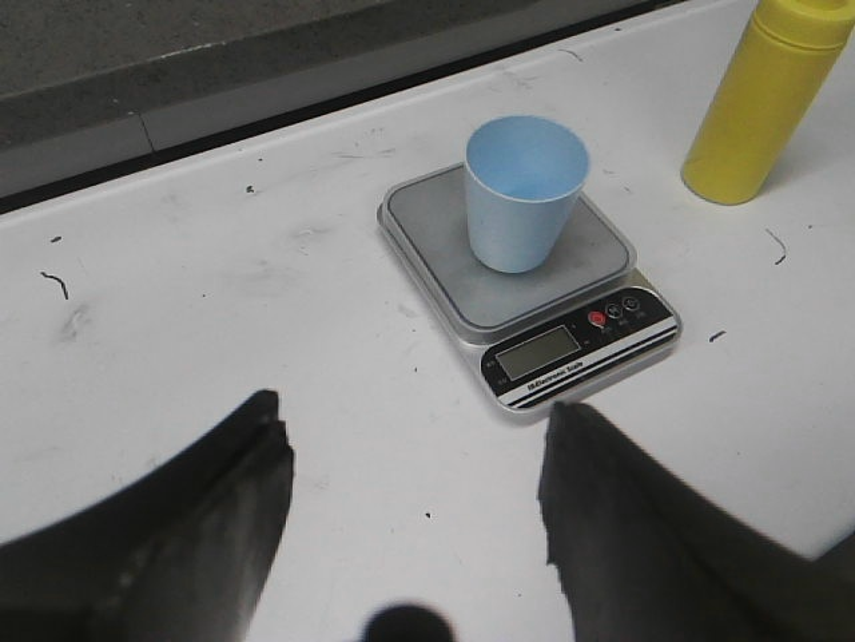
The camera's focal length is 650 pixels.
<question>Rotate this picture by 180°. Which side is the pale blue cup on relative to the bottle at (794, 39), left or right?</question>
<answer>right</answer>
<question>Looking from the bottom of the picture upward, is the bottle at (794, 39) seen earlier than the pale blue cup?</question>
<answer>no</answer>
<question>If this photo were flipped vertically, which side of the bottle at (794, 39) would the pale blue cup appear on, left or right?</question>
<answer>left</answer>
